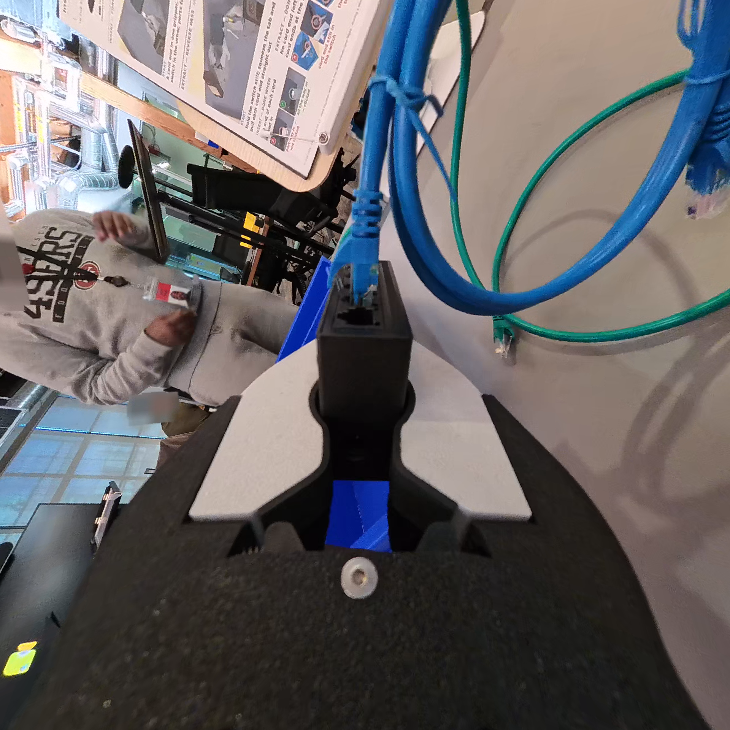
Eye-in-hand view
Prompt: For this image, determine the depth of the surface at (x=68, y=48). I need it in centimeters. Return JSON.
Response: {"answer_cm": 319.0}

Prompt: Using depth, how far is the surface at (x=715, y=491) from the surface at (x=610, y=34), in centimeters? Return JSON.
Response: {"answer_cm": 31.4}

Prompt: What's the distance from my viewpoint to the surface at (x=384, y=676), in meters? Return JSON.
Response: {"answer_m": 0.040}

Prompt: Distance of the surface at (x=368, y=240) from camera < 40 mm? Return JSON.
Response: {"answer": false}

